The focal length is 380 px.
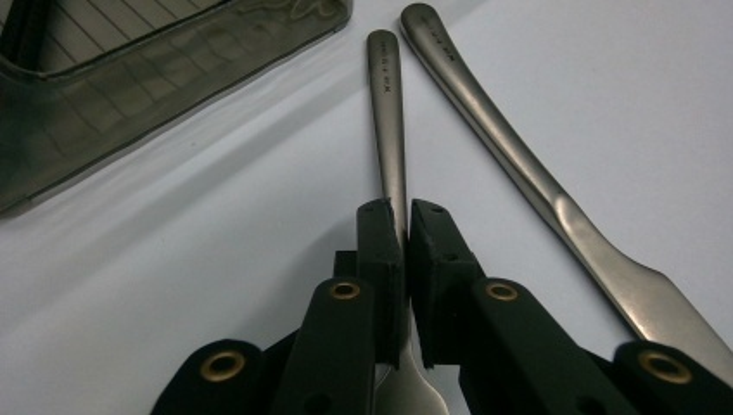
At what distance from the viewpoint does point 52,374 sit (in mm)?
93

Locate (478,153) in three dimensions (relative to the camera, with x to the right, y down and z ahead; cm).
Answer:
(4.0, -1.9, 13.2)

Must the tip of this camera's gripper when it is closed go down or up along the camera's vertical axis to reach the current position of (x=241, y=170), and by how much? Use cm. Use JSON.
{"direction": "up", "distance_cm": 1.9}

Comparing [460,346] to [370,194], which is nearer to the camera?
[460,346]

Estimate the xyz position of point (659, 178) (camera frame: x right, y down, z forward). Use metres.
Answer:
(0.104, -0.010, 0.131)

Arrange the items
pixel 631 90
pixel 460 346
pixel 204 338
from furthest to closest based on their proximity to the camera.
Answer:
pixel 631 90, pixel 204 338, pixel 460 346

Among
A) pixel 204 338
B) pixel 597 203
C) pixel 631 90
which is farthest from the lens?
pixel 631 90

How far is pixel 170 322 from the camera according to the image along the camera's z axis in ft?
0.328

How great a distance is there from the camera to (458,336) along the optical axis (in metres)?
0.075

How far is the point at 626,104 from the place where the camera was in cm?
14.8

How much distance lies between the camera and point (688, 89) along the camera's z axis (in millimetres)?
154

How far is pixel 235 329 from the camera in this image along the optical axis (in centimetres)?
10.0

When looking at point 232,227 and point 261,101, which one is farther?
point 261,101

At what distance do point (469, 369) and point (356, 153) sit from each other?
0.081 meters

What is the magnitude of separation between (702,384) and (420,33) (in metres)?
0.142

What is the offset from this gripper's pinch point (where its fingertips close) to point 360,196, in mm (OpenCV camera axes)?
(-12, -10, 5)

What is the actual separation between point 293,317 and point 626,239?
0.106 meters

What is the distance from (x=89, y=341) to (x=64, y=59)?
0.107 meters

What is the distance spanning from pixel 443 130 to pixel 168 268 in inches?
3.98

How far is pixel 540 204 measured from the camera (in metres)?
0.121

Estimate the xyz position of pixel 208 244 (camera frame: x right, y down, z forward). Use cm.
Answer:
(-4.7, 1.1, 11.1)

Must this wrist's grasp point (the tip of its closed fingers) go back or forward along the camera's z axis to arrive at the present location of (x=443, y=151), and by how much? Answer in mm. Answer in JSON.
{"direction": "forward", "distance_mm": 20}

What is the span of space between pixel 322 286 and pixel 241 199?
60mm

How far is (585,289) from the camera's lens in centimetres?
11.0

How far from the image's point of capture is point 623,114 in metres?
0.145

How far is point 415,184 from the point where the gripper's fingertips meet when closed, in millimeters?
17

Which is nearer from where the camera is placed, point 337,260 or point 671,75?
point 337,260
